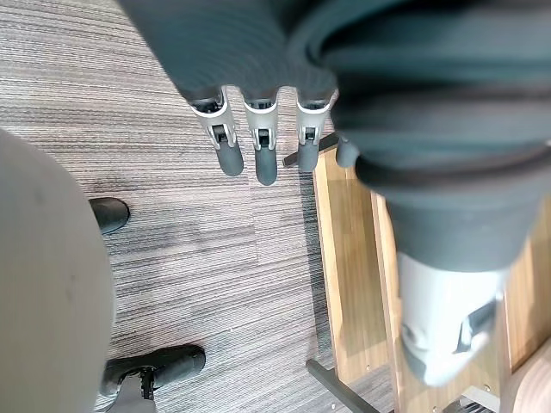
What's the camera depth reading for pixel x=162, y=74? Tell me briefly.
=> Roughly 512 millimeters from the viewpoint.
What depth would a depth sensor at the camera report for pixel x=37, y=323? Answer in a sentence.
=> The camera is 113 millimeters from pixel x=37, y=323.
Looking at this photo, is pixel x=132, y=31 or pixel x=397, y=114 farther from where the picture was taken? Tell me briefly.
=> Probably pixel x=132, y=31.
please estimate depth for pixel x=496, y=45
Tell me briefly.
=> 40 millimeters.
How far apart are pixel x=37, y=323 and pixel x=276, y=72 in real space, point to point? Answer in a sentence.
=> That's roughly 144 millimeters.
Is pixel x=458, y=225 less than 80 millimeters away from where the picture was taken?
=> yes
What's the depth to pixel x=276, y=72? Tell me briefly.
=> Depth: 71 millimeters.
